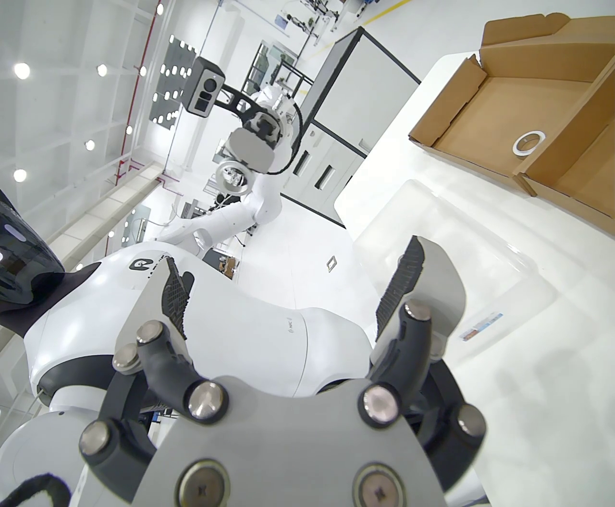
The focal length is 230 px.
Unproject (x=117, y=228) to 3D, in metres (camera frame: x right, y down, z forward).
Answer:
(-3.904, -0.417, 5.045)

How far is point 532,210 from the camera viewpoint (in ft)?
1.078

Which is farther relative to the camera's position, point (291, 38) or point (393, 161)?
point (291, 38)

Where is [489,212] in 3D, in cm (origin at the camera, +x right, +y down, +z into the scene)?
(34.8, -6.2, 38.8)

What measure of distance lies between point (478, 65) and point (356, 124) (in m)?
0.512

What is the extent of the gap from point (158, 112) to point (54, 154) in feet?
6.867

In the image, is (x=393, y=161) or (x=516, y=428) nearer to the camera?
(x=516, y=428)

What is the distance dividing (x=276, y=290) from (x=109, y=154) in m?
4.673

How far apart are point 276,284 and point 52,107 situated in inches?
160.46

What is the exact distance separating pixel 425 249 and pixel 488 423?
1.221 ft

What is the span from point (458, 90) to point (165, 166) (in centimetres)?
611.0

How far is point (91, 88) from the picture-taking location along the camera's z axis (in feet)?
11.453

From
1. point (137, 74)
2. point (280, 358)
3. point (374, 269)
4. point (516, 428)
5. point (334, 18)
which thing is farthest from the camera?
point (137, 74)

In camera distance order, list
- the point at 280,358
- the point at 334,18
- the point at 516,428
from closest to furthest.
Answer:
the point at 516,428 < the point at 280,358 < the point at 334,18

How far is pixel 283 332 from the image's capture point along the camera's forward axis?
46.3 cm

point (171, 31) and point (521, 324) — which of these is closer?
point (521, 324)

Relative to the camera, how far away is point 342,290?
167.2cm

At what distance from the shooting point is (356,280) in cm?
156.3

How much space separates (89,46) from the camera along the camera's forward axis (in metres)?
3.074

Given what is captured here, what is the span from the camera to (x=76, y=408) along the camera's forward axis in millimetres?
274

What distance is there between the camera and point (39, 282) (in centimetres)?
36.7

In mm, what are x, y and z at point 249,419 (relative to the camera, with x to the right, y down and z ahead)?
(-11, 42, 55)

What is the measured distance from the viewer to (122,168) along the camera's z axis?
5149 mm
